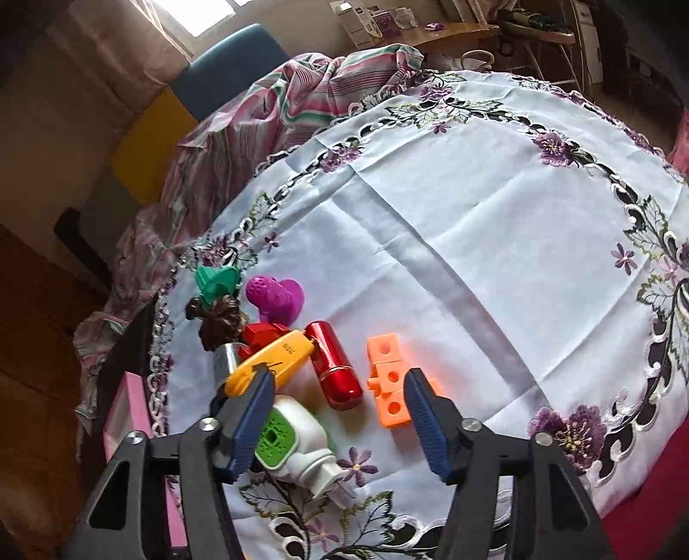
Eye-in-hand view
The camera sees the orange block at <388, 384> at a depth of sixteen centimetres.
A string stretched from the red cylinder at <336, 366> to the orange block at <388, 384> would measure four centimetres.
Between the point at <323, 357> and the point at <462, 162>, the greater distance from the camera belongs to the point at <462, 162>.
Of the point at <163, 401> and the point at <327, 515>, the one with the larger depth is the point at <163, 401>.
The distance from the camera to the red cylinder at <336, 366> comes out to eighteen centimetres.
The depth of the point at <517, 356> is fourteen centimetres.
